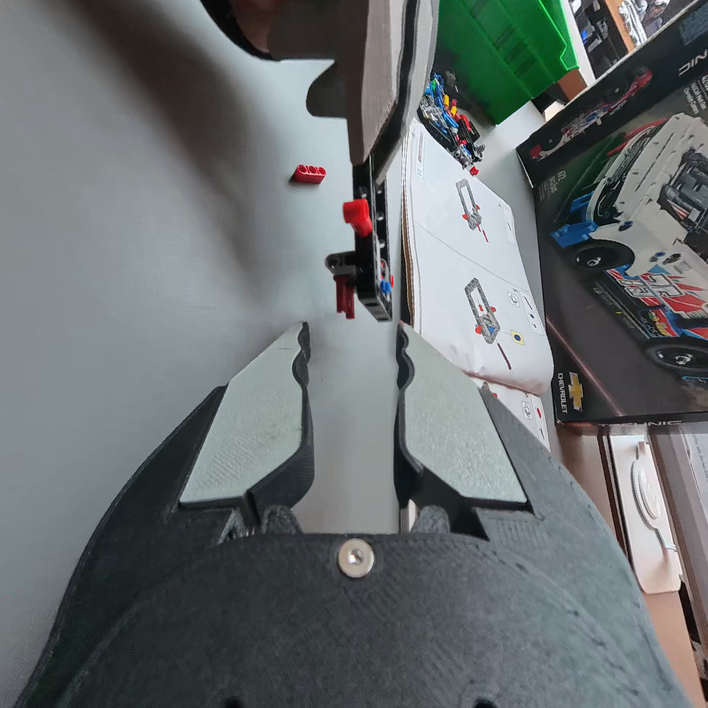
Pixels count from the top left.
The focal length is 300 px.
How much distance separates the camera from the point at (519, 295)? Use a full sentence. In this image, the depth of the point at (519, 295) is roughly 0.331 meters.
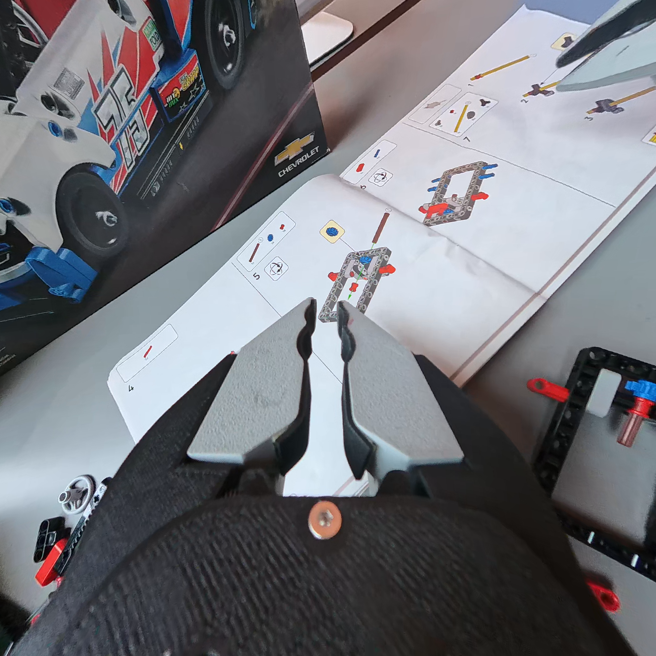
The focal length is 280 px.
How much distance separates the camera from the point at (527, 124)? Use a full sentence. In this image, the depth of the point at (527, 124) is roughly 0.225 meters.
